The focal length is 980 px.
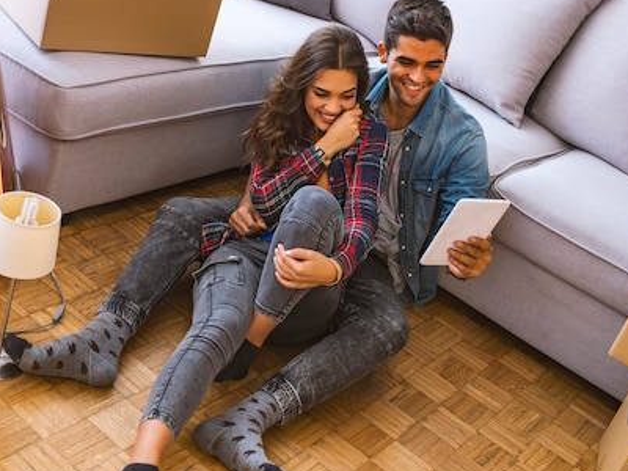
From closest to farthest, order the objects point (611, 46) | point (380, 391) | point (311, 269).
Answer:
point (311, 269)
point (380, 391)
point (611, 46)

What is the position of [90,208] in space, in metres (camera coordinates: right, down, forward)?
(-0.55, -0.07, 2.42)

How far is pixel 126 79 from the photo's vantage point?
218 centimetres

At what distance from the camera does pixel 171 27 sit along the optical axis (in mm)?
2255

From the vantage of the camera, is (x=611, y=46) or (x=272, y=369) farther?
(x=611, y=46)

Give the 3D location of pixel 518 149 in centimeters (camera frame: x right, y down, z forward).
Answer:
(52, -22, 252)

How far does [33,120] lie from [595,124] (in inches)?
56.9

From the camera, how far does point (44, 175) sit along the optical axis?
2.16 meters

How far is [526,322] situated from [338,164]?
0.67m

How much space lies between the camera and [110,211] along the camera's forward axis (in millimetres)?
2428

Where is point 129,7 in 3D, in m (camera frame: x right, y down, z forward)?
(-0.41, -0.50, 2.16)

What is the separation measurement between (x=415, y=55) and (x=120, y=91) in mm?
653

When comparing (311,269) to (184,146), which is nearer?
(311,269)

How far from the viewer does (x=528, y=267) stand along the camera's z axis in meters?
2.35

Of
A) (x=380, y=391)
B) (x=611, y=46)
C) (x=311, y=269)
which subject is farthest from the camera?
(x=611, y=46)

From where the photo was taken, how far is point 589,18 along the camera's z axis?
8.92 ft

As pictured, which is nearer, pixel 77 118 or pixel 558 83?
pixel 77 118

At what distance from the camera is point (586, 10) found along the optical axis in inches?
106

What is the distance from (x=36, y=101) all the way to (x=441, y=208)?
3.00 feet

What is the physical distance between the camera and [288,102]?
6.63 ft

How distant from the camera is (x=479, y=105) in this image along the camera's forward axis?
107 inches

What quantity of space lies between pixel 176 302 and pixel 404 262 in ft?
1.69

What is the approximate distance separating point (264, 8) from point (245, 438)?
153 centimetres
